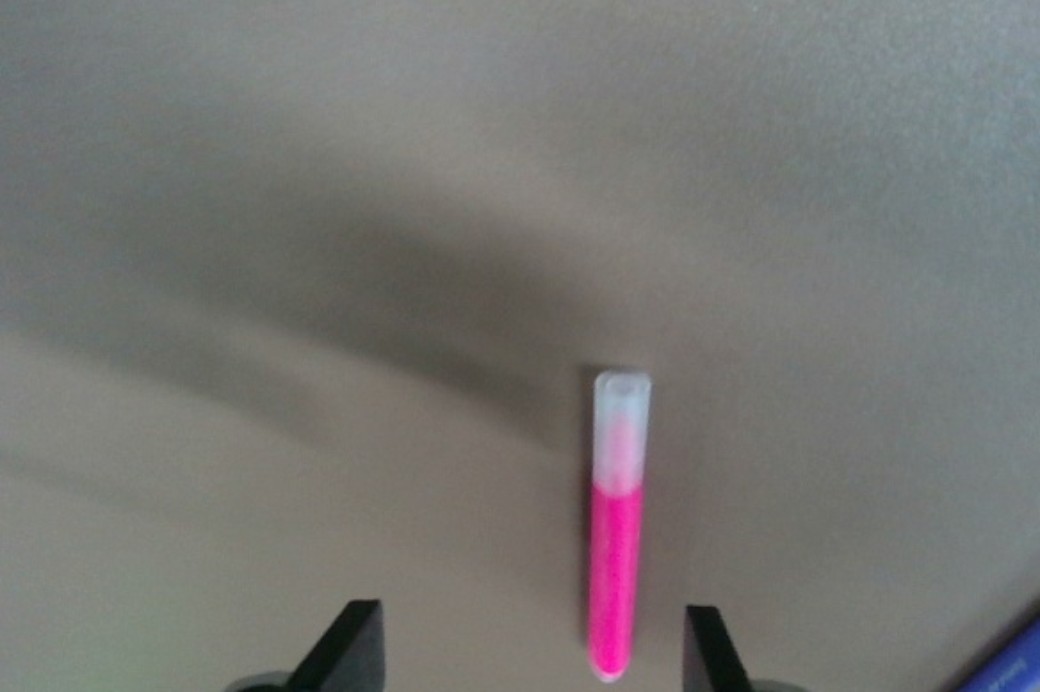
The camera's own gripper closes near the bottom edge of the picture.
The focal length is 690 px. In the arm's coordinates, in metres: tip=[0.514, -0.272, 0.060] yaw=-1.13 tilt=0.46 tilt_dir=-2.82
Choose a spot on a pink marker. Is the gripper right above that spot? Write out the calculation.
Pink marker: at (617, 532)
Spot straight below the gripper: (552, 487)
Error right in the image ≈ 0.020 m
Error up in the image ≈ -0.014 m
Image right, in the arm's axes = (cos(yaw), sin(yaw)) = (cos(-1.13), sin(-1.13)) = (0.427, -0.904)
Image up, in the arm's axes = (-sin(yaw), cos(yaw)) = (0.904, 0.427)
Move = error right × image right + error up × image up = 0.020 × (0.427, -0.904) + (-0.014) × (0.904, 0.427) = (-0.004, -0.024) m
Goal = tip + move = (0.514, -0.272) + (-0.004, -0.024) = (0.510, -0.296) m
Length of the move = √((-0.004)² + (-0.024)²) = 0.024 m
Lined up (within 0.02 m)? 0.024 ≥ 0.02, so no
